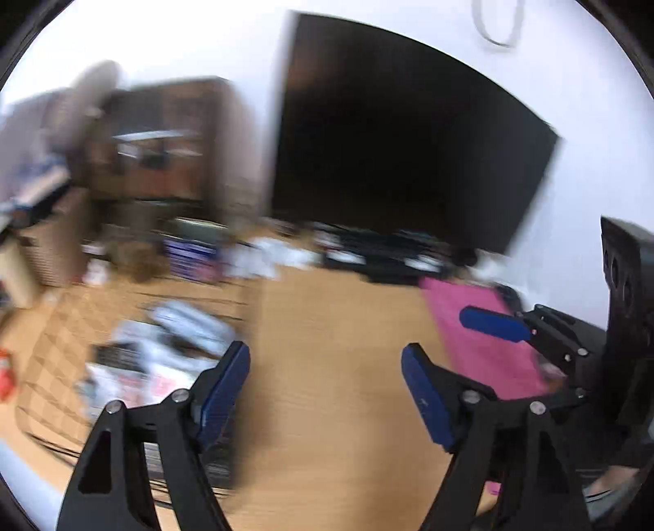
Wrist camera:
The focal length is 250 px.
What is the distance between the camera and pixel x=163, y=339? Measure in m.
0.249m

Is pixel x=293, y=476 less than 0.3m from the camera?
Yes

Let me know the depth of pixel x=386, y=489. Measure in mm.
188mm

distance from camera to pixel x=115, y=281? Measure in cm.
32.1cm

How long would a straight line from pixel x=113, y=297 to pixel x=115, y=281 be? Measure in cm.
4.1cm

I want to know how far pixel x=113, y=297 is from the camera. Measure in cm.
29.7cm

